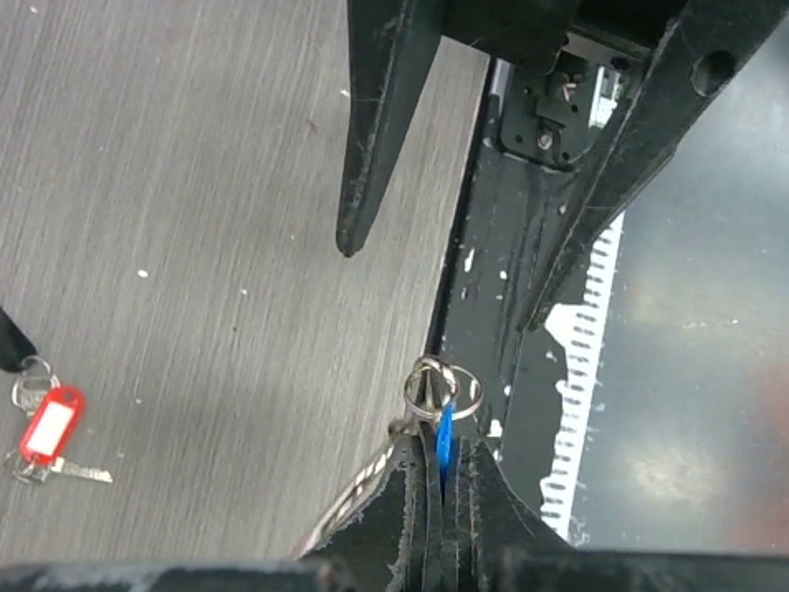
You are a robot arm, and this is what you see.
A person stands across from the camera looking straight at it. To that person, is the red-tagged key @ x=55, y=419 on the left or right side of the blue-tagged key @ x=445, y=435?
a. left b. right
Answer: b
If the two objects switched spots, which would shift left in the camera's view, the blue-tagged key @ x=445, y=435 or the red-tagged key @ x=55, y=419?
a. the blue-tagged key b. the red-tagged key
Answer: a
